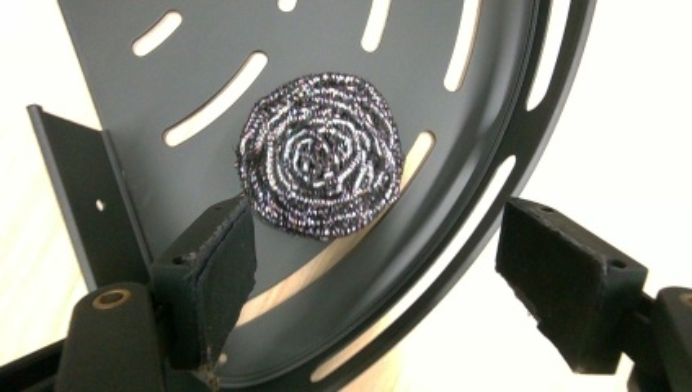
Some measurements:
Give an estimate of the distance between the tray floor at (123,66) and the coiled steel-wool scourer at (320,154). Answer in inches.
Around 4.1 in.

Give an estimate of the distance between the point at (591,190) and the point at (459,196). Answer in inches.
Around 2.4 in.

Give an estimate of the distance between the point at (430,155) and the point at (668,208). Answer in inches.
Around 4.5 in.

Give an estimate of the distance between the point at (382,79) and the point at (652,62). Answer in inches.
Around 5.0 in.

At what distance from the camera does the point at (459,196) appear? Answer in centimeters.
Close to 15.5 cm.

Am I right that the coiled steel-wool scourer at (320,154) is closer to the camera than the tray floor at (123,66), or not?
Yes.

